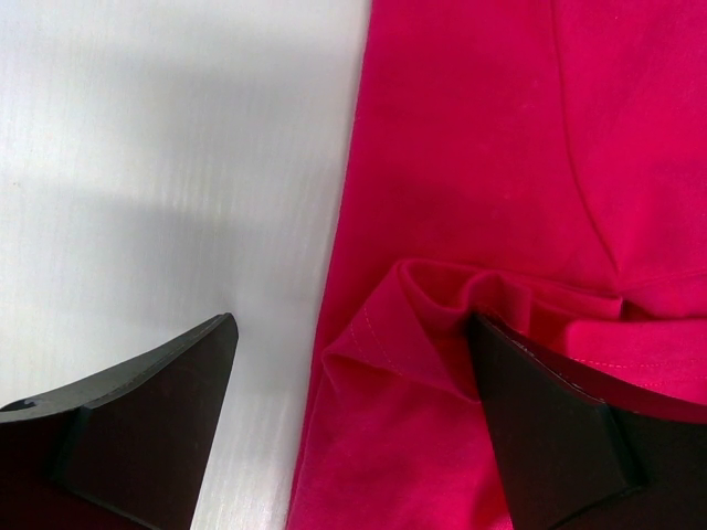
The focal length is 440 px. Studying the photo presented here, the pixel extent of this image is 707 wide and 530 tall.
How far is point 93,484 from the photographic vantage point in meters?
0.071

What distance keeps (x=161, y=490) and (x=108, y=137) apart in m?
0.110

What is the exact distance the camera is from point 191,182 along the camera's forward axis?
0.144 m

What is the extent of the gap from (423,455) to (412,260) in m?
0.067

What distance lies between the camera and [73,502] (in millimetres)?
68

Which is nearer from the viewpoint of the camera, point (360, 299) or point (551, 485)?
point (551, 485)

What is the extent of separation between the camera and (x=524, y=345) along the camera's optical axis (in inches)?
4.33

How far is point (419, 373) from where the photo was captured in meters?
0.141

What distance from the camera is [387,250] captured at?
14.1 cm

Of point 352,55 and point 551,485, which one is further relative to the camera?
point 352,55

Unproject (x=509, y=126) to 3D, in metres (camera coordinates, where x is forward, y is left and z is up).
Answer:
(0.135, -0.053, 0.047)

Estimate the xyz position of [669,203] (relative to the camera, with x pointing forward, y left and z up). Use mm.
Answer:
(131, -103, 22)

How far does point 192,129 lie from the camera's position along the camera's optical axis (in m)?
0.142

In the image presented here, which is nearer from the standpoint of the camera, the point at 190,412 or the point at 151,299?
the point at 190,412

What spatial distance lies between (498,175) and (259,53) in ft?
0.281

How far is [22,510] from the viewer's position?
0.061m

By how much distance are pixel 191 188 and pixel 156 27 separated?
0.051 metres

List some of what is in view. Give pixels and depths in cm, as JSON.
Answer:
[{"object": "shirt", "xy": [474, 166], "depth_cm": 13.6}]
